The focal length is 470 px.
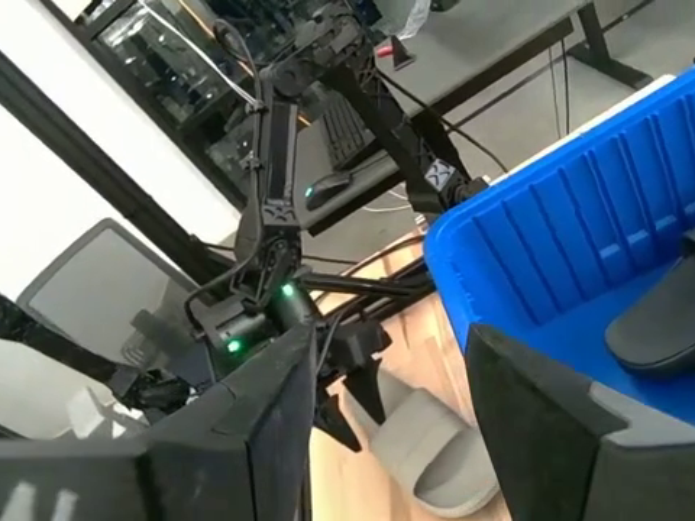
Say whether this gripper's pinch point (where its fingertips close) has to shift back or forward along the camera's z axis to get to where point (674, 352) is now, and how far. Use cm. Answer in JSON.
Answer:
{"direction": "forward", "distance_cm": 29.8}

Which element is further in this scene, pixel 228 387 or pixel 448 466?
pixel 448 466

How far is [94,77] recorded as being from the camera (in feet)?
11.187

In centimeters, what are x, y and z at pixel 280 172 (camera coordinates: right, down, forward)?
(-6.9, -9.0, 48.5)

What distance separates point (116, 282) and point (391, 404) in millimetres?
1612

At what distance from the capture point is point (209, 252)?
26.88 inches

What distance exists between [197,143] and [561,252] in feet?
12.473

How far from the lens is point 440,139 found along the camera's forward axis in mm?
956

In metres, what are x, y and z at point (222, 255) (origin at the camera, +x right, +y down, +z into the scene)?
(-0.185, -0.007, 0.698)

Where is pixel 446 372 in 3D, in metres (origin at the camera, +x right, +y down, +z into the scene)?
(0.130, 0.147, 0.618)

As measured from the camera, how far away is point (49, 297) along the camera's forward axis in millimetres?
1725

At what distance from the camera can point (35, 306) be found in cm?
170.3

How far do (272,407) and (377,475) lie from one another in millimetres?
562

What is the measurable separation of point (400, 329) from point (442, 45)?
2.378ft

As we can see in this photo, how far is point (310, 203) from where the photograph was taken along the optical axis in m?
1.072

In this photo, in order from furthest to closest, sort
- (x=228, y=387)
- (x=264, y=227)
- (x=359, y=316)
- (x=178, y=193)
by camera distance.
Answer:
(x=178, y=193) > (x=359, y=316) > (x=264, y=227) > (x=228, y=387)

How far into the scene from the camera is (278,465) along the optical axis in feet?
0.236

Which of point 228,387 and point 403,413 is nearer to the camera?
point 228,387

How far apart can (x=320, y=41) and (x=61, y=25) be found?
143.82 inches

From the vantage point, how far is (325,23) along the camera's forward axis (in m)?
0.505

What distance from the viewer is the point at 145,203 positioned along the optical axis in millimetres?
627

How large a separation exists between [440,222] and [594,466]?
1.478ft

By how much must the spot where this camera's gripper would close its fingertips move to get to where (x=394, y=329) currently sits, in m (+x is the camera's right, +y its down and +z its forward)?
(0.062, 0.088, 0.625)

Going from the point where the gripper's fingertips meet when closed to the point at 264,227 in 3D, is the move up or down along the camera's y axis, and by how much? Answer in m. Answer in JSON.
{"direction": "up", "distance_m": 0.051}

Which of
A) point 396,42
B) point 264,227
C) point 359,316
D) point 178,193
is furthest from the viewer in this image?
point 178,193

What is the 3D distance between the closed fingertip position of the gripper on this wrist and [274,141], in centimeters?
40.7
